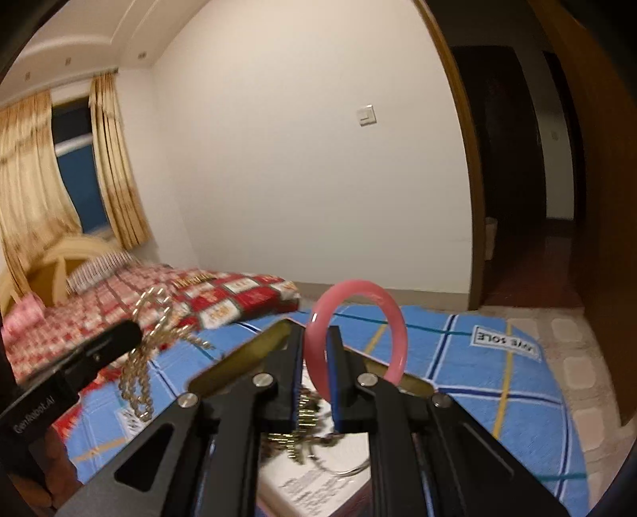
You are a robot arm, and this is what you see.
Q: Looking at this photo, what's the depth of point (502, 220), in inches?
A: 76.6
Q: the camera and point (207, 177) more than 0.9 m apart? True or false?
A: true
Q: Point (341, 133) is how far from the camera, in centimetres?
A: 108.3
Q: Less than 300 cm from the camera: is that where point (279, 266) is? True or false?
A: true
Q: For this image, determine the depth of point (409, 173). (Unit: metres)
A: 1.016
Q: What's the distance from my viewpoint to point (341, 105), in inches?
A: 39.7
